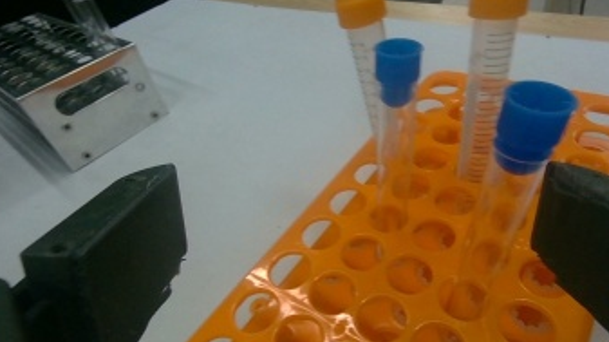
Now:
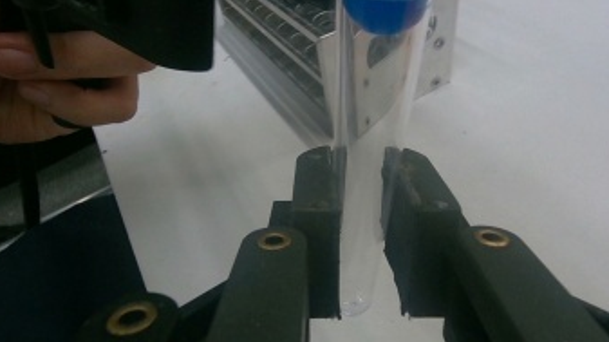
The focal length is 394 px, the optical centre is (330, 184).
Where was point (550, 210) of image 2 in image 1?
[210, 179]
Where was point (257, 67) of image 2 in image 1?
[20, 135]
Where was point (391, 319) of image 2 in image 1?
hidden
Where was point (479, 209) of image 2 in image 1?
hidden
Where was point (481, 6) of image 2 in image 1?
[206, 54]
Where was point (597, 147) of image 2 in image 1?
[251, 132]
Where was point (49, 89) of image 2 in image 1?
out of view
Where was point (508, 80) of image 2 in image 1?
[209, 102]
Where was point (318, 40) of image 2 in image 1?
[19, 101]
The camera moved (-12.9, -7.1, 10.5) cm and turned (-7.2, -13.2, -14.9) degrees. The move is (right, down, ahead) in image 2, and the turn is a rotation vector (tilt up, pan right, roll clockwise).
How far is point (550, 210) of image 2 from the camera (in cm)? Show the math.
Same point in image 1: (210, 179)
Lens distortion: small
Corrected for the turn = (210, 179) rotated by (7.2, 13.2, 14.9) degrees = (314, 112)
Parallax in x = 314 - 550 = -236 px
Pixels from centre = 314 - 330 = -16 px
Depth = (focal length * move right - pixels from centre * move ahead) / parallax = (394 * (-12.9) - (-16) * 10.5) / (-236) = (-5082.6 - (-168)) / (-236) = -4914.6 / (-236) = 20.8 cm
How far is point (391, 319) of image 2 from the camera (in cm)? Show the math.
Same point in image 1: hidden, so can't triangulate
Depth by eye: about 18.1 cm
